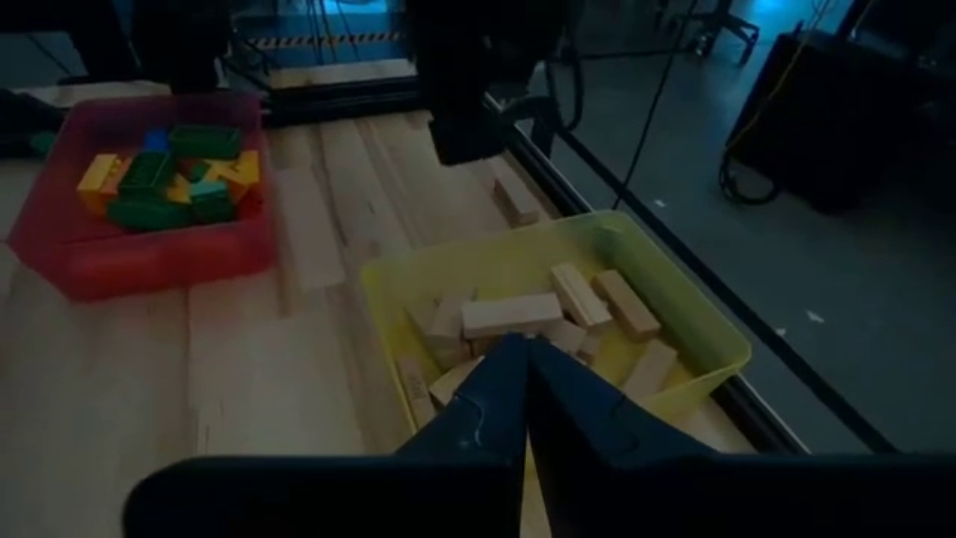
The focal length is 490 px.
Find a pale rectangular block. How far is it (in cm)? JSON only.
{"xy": [519, 314], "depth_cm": 36.9}
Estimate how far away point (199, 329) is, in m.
0.403
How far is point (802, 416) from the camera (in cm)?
139.3
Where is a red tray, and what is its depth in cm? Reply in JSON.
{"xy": [100, 262], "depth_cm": 39.1}
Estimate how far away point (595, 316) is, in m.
0.411
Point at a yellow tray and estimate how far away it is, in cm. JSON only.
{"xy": [499, 263], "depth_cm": 44.0}
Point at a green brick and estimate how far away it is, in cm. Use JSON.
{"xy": [197, 141], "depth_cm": 50.8}
